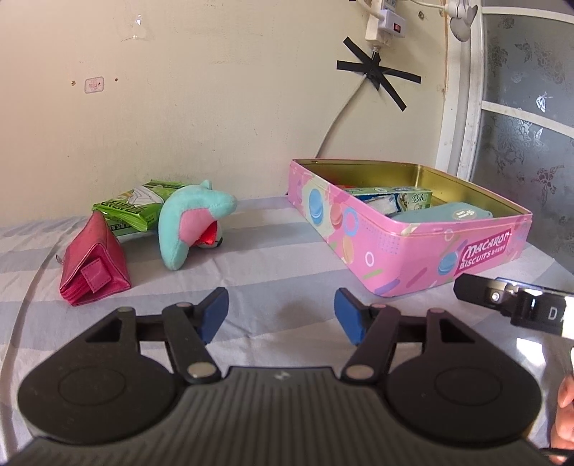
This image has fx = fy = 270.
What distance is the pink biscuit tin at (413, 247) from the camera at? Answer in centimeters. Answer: 19.6
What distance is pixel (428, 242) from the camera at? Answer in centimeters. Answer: 19.7
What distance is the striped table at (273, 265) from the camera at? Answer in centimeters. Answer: 26.0
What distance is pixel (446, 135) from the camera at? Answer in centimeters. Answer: 54.3
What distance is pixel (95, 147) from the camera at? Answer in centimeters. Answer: 32.7
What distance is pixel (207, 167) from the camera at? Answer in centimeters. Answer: 41.1
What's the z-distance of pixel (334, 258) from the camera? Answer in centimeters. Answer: 27.6
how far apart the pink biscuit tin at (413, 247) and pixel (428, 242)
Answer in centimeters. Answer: 1.7
